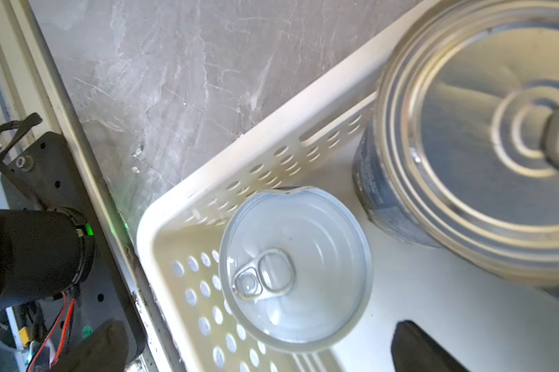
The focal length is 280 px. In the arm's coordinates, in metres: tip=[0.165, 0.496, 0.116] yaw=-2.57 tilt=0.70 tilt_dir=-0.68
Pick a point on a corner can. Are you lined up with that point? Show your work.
Corner can: at (295, 269)
Where the gripper would land if lowered vertically: (278, 304)
Offset right in the picture ≈ 0.009 m
Offset up in the picture ≈ 0.016 m
Picture right, in the arm's axes = (cos(yaw), sin(yaw)) = (cos(-2.57), sin(-2.57)) = (-0.841, -0.541)
Picture up, in the arm's axes = (-sin(yaw), cos(yaw)) = (0.541, -0.841)
Move = offset right * picture right + offset up * picture up = 0.009 * (-0.841, -0.541) + 0.016 * (0.541, -0.841) = (0.001, -0.018) m
Goal = tip + move = (0.165, 0.496) + (0.001, -0.018) = (0.166, 0.478) m
Distance to move = sqrt(0.001^2 + (-0.018)^2) = 0.018 m
Lined up (within 0.02 m)? 0.018 < 0.02, so yes
